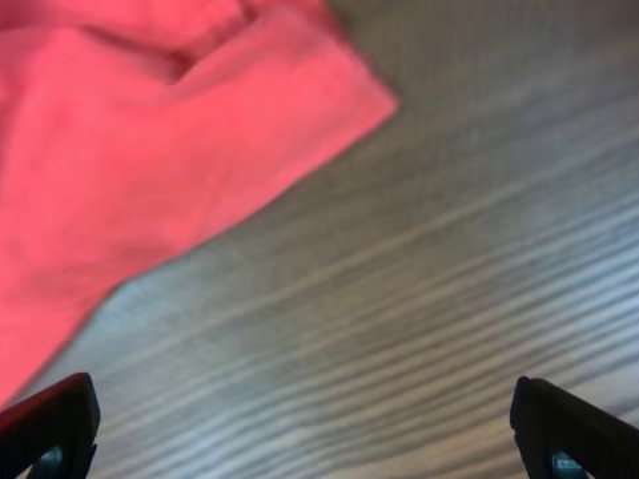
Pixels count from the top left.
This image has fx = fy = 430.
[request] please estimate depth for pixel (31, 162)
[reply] 205 millimetres
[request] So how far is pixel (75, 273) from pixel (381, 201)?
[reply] 155 millimetres
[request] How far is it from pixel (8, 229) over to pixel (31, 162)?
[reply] 36 millimetres
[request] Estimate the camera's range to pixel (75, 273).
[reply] 214 millimetres
